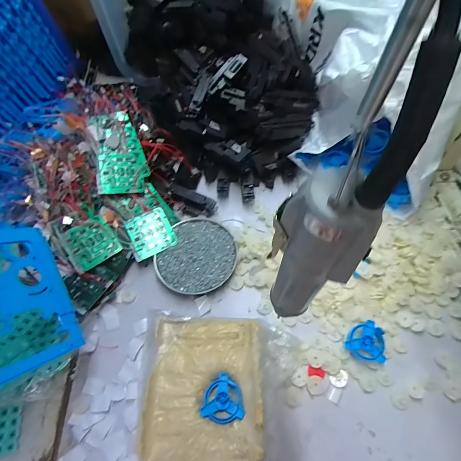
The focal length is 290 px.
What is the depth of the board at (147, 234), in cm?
49.7
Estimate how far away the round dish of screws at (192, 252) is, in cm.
49.3
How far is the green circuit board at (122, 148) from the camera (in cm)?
50.5
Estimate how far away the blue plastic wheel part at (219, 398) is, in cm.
38.4
